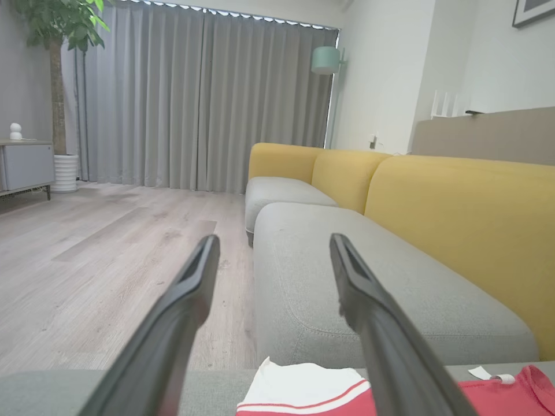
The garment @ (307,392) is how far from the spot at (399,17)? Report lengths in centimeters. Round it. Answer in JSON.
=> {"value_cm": 244}
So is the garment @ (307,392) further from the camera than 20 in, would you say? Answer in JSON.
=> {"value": false}
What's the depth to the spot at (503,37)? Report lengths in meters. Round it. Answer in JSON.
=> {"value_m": 1.46}
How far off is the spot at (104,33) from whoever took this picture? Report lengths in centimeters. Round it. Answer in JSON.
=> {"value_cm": 305}
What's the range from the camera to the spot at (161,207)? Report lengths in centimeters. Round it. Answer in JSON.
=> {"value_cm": 250}
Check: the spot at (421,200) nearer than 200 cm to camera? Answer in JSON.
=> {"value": true}
